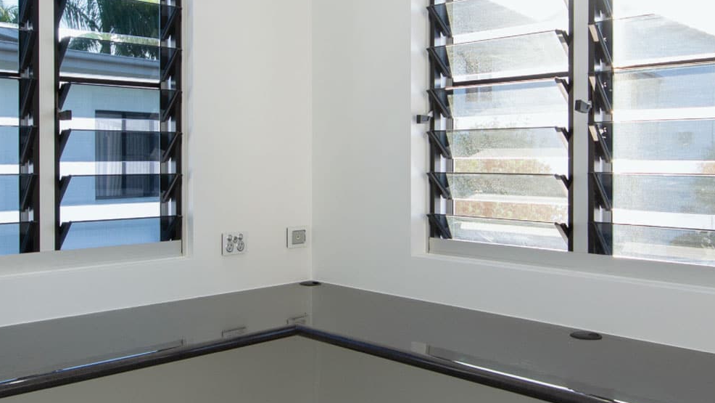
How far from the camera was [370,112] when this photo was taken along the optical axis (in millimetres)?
3410

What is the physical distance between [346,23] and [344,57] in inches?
6.0

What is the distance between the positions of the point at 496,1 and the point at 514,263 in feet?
3.40

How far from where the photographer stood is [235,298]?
3.30 meters

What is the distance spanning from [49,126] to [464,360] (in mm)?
1746

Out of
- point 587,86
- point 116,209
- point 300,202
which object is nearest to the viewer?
point 587,86

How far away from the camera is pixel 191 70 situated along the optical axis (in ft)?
10.8

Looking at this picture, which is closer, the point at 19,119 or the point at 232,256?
the point at 19,119

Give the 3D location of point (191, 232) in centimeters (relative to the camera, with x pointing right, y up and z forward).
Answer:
(-69, -13, 332)

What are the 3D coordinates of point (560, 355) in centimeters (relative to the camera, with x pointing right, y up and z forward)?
(63, -47, 237)

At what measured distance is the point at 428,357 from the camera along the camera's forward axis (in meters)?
2.37

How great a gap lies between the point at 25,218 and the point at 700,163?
2.37m

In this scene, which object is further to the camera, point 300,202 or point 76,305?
point 300,202

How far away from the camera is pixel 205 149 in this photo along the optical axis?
3.33 m

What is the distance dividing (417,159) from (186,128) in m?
0.99

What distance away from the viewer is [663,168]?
2484 mm

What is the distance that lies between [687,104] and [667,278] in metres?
0.57

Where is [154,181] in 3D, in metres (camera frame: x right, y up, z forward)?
(-0.84, 0.09, 3.29)

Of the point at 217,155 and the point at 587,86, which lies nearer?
the point at 587,86

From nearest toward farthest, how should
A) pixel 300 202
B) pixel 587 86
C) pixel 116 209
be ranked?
pixel 587 86 < pixel 116 209 < pixel 300 202

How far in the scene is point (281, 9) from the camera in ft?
11.7

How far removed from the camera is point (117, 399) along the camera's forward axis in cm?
307

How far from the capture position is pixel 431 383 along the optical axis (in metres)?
3.15
